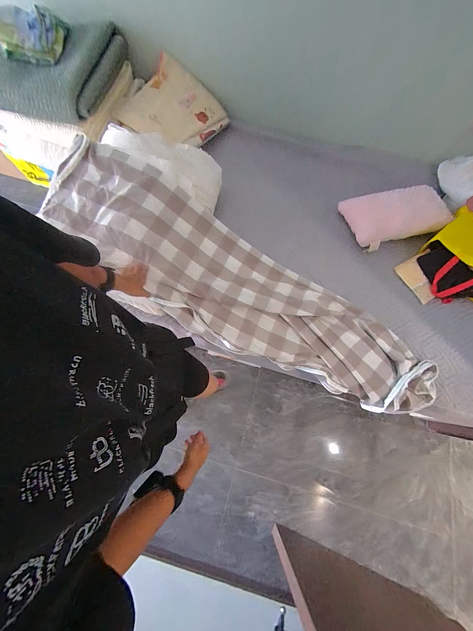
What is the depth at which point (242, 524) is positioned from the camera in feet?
3.79

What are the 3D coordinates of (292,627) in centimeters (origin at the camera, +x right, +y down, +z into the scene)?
(22.7, 125.9, 88.4)

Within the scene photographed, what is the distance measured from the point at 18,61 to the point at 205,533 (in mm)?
2299

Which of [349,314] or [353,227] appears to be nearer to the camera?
[349,314]

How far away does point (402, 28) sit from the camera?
67.0cm

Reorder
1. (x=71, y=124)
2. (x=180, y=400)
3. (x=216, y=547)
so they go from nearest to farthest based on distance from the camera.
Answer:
(x=180, y=400), (x=71, y=124), (x=216, y=547)

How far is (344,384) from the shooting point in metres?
0.86

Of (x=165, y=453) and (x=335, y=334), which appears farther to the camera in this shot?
(x=165, y=453)

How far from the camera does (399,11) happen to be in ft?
2.01

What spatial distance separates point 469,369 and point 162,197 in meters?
1.36

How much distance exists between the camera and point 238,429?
1.27m

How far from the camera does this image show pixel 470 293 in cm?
88.2

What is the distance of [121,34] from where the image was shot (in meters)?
1.03

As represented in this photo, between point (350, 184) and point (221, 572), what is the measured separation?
2119mm

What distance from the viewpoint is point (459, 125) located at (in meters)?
0.91

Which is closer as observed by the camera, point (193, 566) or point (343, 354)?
point (343, 354)

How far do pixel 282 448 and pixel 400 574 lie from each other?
800 millimetres

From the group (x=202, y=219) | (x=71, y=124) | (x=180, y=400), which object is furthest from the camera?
(x=71, y=124)

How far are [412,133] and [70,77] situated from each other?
1.55 metres

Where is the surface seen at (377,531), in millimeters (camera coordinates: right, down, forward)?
(746, 1141, 1155)

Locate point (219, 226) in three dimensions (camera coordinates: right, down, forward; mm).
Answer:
(-68, -362, 891)

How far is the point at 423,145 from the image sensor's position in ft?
3.32

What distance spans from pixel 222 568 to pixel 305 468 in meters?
0.62
